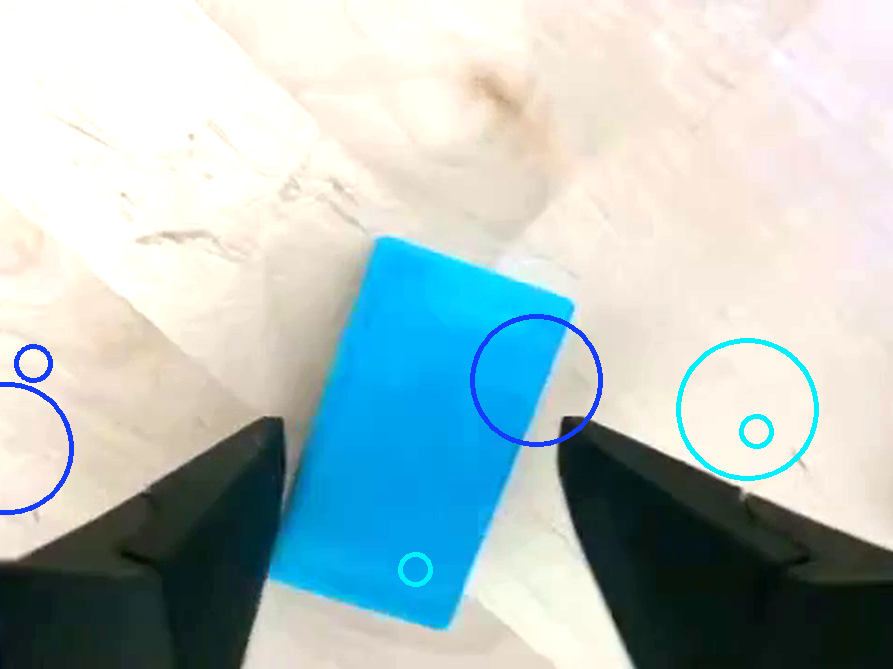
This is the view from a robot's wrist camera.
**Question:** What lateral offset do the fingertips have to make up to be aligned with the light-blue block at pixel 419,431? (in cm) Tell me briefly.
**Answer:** Close to 0.1 cm left.

